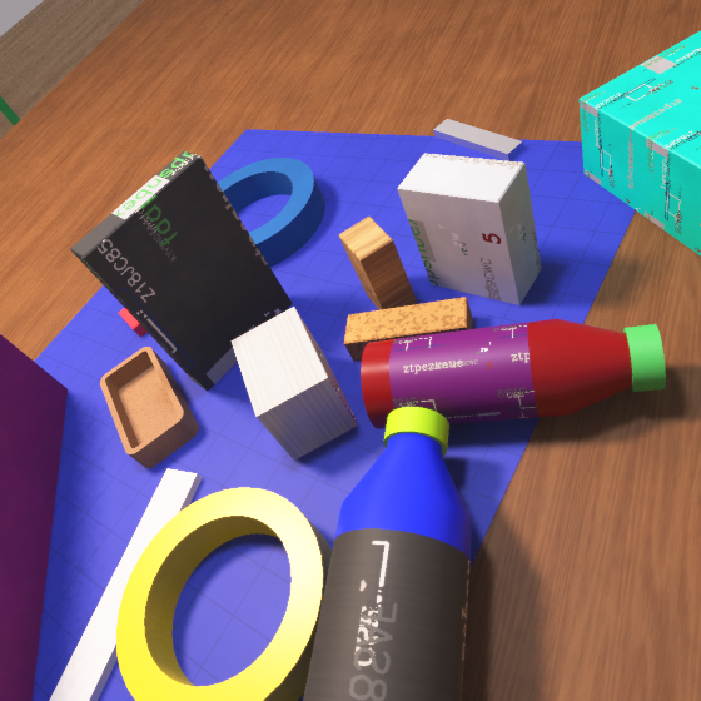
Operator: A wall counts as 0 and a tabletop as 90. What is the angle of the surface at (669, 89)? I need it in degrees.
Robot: 90°
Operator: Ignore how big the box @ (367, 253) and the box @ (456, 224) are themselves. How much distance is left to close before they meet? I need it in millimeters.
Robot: 14 mm
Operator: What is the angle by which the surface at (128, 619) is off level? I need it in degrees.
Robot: 0°
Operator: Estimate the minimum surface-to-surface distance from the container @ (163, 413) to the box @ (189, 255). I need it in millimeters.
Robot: 11 mm
